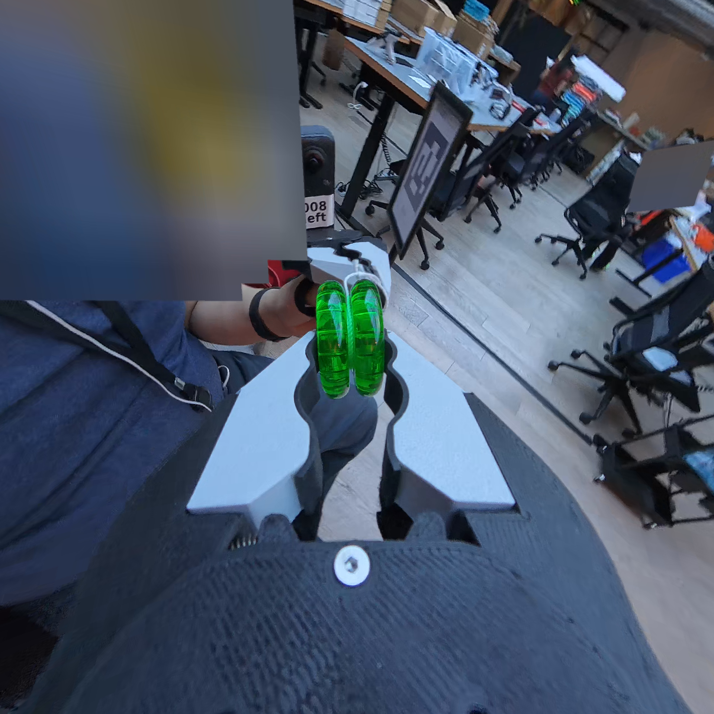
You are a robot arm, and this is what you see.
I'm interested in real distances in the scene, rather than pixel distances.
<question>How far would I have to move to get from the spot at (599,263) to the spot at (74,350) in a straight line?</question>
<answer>Straight line: 14.1 ft.</answer>
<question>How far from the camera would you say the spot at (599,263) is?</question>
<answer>Approximately 10.7 ft.</answer>
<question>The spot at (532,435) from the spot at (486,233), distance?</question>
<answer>Just about 7.2 ft.</answer>
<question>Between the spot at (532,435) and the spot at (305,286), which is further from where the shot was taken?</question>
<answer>That would be the spot at (532,435).</answer>
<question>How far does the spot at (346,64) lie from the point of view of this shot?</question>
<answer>It's roughly 14.1 ft from the lens.</answer>
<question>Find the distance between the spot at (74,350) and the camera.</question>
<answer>Looks like 0.8 ft.</answer>
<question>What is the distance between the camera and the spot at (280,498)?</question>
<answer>Around 0.2 ft.</answer>
